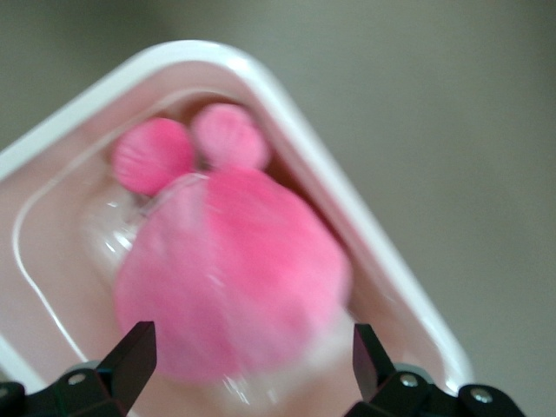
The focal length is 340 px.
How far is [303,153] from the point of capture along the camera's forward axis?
217mm

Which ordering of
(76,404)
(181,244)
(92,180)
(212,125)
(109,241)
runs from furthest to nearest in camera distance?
1. (109,241)
2. (92,180)
3. (212,125)
4. (181,244)
5. (76,404)

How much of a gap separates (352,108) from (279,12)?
0.394ft

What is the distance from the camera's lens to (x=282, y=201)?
0.213 metres

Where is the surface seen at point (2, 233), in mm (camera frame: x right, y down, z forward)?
(-223, 19, 267)

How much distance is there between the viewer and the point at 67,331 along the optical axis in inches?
10.71

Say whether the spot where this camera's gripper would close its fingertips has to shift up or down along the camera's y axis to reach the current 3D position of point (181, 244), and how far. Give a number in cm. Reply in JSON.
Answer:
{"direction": "up", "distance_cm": 4.0}

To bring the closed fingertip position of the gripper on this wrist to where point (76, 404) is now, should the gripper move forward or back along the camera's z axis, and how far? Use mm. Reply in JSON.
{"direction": "back", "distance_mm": 68}

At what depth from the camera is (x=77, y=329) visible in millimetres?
278

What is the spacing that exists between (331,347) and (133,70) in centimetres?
30.3

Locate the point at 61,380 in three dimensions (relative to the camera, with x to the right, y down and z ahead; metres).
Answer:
(-0.068, 0.053, 0.104)

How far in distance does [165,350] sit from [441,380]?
0.194 metres

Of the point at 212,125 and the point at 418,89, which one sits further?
the point at 418,89

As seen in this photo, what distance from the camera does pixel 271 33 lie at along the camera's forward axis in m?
0.335

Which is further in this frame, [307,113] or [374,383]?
[307,113]

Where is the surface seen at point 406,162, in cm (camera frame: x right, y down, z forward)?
(13.6, -5.2, 36.3)

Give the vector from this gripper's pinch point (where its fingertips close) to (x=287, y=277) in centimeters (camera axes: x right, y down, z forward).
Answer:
(1.5, -2.0, 3.4)

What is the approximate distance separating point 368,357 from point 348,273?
190 mm

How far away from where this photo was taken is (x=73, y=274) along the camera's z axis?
297mm

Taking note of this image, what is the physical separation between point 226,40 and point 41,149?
210 mm

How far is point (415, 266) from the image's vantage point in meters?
0.374

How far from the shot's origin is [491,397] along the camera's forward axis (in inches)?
3.71

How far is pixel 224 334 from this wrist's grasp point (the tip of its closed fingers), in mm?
39

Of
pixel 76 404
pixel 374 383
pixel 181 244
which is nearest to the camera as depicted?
pixel 76 404

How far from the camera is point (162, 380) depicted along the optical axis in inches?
11.74

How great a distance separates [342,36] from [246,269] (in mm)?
273

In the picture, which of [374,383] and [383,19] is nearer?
[374,383]
